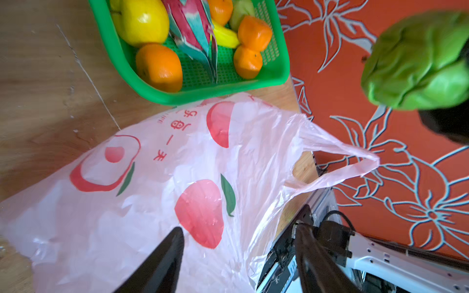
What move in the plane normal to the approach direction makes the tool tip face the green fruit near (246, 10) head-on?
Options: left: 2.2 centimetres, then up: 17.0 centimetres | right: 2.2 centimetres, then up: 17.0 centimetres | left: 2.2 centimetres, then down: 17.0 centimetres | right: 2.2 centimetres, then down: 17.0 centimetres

right: 2.2 centimetres, then up: 17.0 centimetres

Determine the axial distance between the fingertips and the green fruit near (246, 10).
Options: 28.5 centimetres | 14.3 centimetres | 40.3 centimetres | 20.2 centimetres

40.3 centimetres

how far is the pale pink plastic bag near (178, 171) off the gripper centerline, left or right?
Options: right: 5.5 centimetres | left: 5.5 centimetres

left: 5.5 centimetres

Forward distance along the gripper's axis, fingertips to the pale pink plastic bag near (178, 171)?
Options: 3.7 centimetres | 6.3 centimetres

6.3 centimetres

